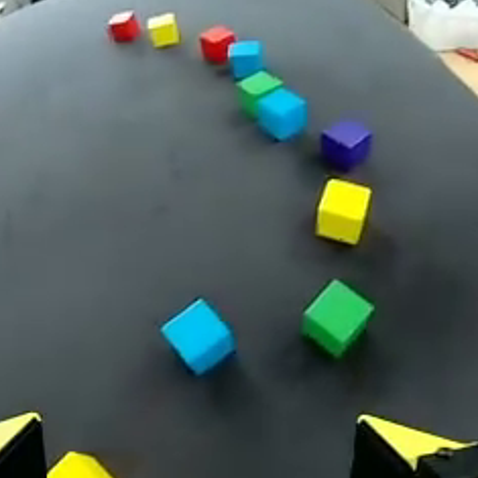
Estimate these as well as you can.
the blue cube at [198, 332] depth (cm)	25.7
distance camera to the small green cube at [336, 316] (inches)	9.6
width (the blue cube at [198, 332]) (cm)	3.2
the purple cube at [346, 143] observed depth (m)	0.313
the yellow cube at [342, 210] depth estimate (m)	0.282
